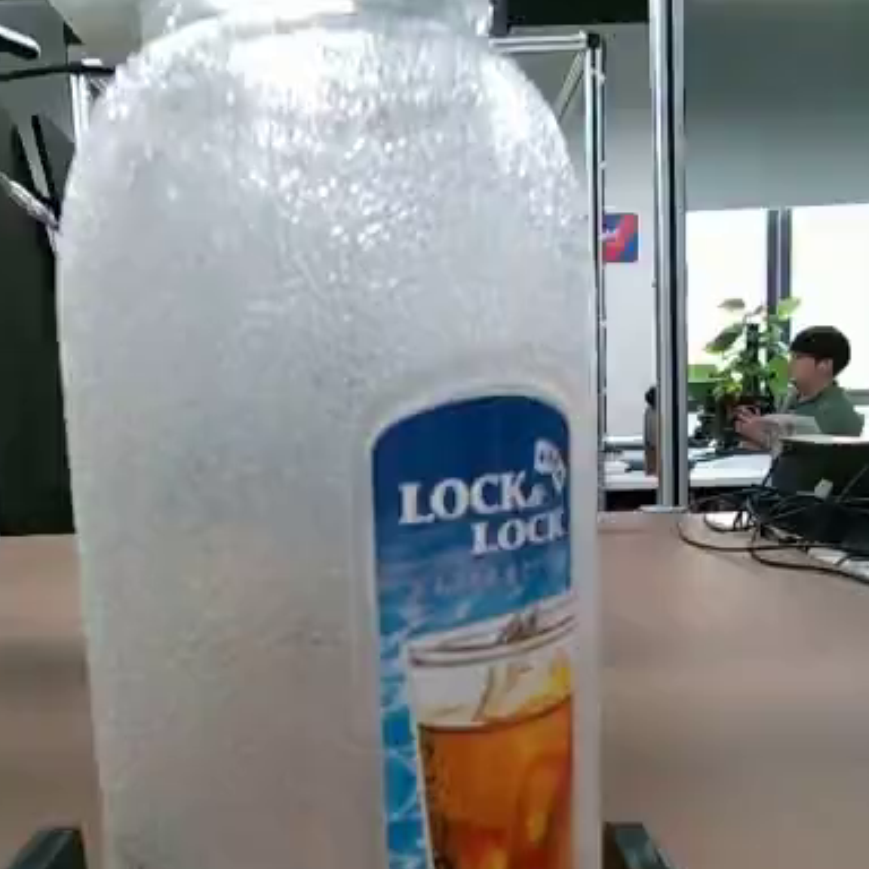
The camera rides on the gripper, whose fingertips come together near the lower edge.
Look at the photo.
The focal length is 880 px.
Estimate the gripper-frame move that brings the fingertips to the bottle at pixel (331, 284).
Head 0.0 centimetres to the left, 9.0 centimetres up and 3.2 centimetres back.
